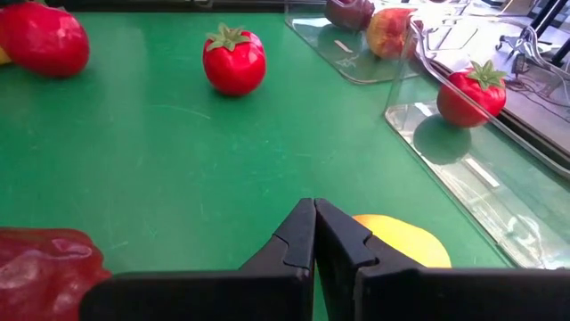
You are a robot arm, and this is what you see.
Depth reading at the lemon seen at (x=404, y=236) in cm? About 16.5 centimeters from the camera.
If I'm looking through this camera, how far away is the red tomato seen at (x=234, y=53) in cm? 27.8 centimeters or so.
Planning a pinch grasp: is the red tomato seen at (x=234, y=53) narrower than the 10 centimeters finger gap? yes
Taking depth into account, what's the distance between the red tomato seen at (x=234, y=53) and the bright red fruit seen at (x=44, y=40) in cm? Somewhere around 17.3 centimeters.
